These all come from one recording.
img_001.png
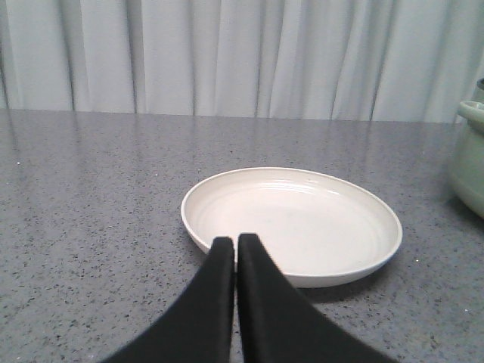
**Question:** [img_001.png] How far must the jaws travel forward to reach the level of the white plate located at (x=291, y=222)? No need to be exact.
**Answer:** Roughly 220 millimetres.

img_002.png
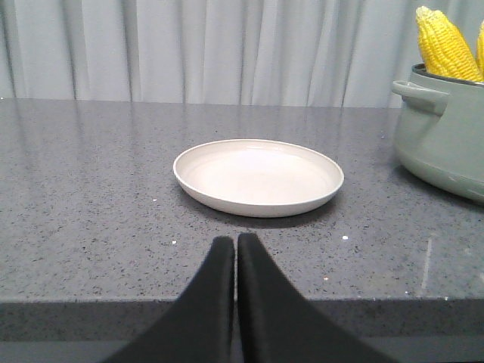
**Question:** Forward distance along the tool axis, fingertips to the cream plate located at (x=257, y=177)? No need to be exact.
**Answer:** Roughly 326 millimetres.

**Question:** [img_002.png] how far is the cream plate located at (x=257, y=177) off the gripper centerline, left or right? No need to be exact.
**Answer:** Right 34 millimetres.

